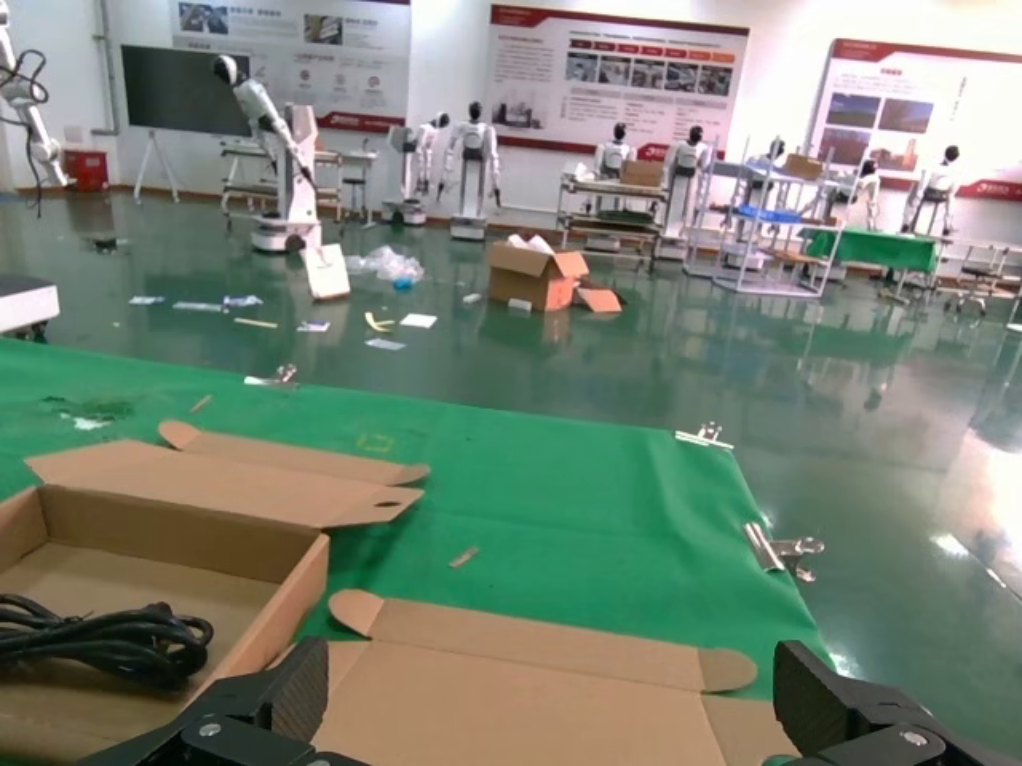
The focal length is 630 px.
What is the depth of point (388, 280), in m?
5.063
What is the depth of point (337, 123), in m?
7.279
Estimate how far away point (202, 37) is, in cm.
713.5
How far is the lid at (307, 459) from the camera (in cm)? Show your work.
Physical size ≈ 29.2 cm
Edges: (160, 433), (420, 479)
Size in the image = sqrt((420 - 160)^2 + (479 - 433)^2) = 264 px
Depth = focal length * physical size / size in the image = 630 * 29.2 / 264 = 69.7 cm
